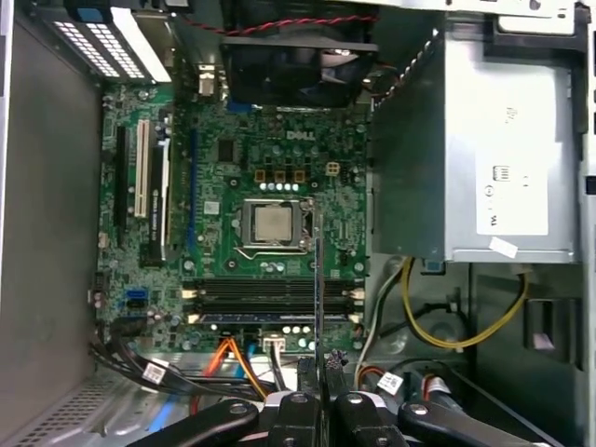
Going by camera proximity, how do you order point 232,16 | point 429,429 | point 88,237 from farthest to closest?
point 88,237 → point 232,16 → point 429,429

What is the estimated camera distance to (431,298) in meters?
0.363

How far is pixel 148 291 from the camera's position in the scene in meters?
0.330

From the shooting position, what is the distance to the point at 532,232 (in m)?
0.212

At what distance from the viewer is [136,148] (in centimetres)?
33.3

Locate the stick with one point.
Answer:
(318, 280)

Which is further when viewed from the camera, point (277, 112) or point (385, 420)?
point (277, 112)

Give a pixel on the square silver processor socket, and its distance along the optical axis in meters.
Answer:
(272,224), 0.337 meters

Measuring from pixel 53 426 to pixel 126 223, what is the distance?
161 mm

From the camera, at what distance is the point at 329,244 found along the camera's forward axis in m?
0.346

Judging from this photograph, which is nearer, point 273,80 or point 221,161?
point 273,80

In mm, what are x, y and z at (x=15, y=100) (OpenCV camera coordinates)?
(-173, -79, 224)

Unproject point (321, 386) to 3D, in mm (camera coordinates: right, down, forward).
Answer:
(10, 61, 141)

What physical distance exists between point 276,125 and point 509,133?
19.7 cm

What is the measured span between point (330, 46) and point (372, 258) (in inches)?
8.21

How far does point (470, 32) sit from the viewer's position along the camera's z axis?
0.700 ft

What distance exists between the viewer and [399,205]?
0.287 metres

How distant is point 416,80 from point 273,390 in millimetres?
256

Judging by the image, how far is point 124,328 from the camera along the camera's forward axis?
0.954 ft
